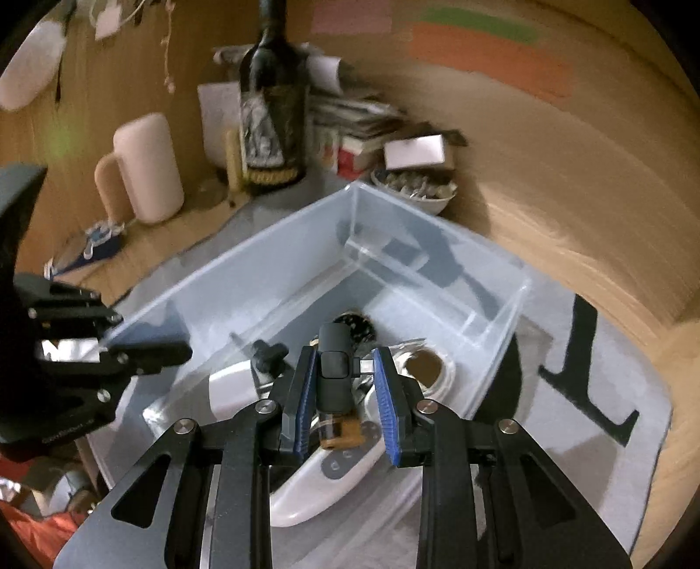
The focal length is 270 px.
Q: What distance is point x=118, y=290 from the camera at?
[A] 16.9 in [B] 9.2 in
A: [B]
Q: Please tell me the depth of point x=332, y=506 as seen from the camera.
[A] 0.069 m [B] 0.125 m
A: [B]
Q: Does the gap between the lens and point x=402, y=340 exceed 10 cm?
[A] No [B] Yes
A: [B]
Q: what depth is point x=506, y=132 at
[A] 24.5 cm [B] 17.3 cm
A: [A]
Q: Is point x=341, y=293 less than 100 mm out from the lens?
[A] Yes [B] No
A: [B]
